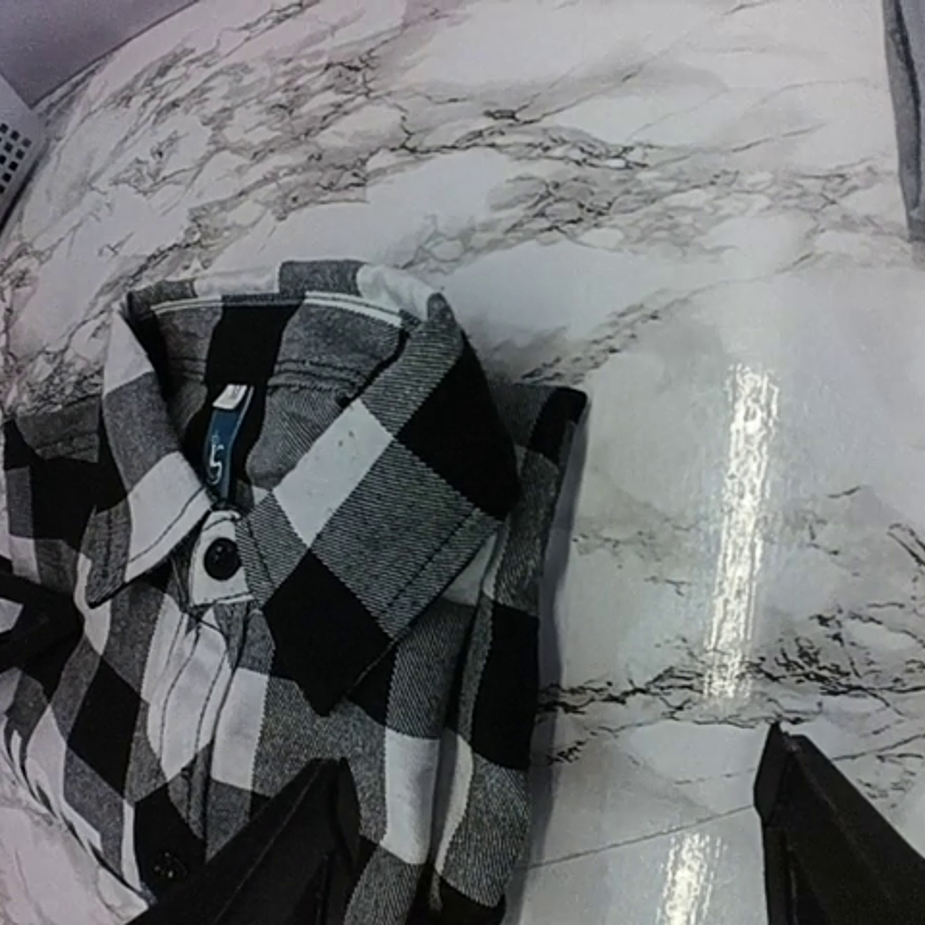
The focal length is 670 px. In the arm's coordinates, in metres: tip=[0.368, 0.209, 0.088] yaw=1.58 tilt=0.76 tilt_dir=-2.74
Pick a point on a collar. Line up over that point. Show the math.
Collar: at (399, 492)
Where the gripper would land: (642, 718)
Offset right in the picture: about -0.045 m
Offset up in the picture: about 0.057 m
Picture right, in the arm's axes = (cos(yaw), sin(yaw)) = (cos(1.58), sin(1.58)) = (-0.009, 1.000)
Picture up, in the arm's axes = (-sin(yaw), cos(yaw)) = (-1.000, -0.009)
Move = offset right * picture right + offset up * picture up = -0.045 * (-0.009, 1.000) + 0.057 * (-1.000, -0.009) = (-0.057, -0.046) m
New position = tip + move = (0.368, 0.209) + (-0.057, -0.046) = (0.311, 0.163) m
Length of the move = sqrt((-0.057)^2 + (-0.046)^2) = 0.073 m
Already lined up (within 0.02 m)? 0.073 >= 0.02, so no
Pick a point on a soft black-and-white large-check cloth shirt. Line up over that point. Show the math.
Soft black-and-white large-check cloth shirt: at (334, 606)
Where the gripper would land: (642, 718)
Offset right in the picture: about -0.066 m
Offset up in the picture: about 0.031 m
Picture right, in the arm's axes = (cos(yaw), sin(yaw)) = (cos(1.58), sin(1.58)) = (-0.009, 1.000)
Picture up, in the arm's axes = (-sin(yaw), cos(yaw)) = (-1.000, -0.009)
Move = offset right * picture right + offset up * picture up = -0.066 * (-0.009, 1.000) + 0.031 * (-1.000, -0.009) = (-0.030, -0.066) m
New position = tip + move = (0.368, 0.209) + (-0.030, -0.066) = (0.338, 0.143) m
Length of the move = sqrt((-0.030)^2 + (-0.066)^2) = 0.072 m
Already lined up (within 0.02 m)? 0.072 >= 0.02, so no
